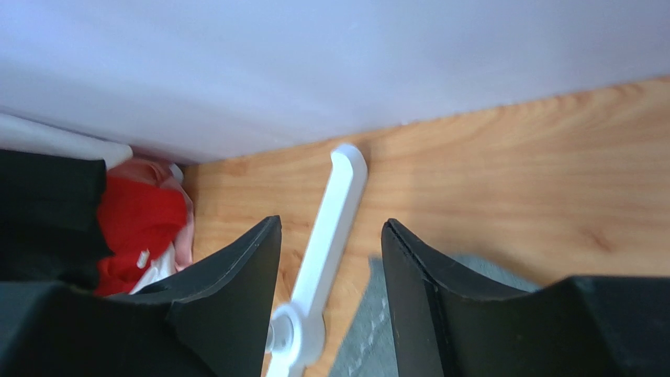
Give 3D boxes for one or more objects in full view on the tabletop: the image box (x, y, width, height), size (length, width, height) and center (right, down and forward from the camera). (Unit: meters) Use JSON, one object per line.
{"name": "white plastic bar", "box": [292, 144, 75, 173], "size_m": [0.156, 0.028, 0.027], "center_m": [-0.003, 0.039, 0.311]}

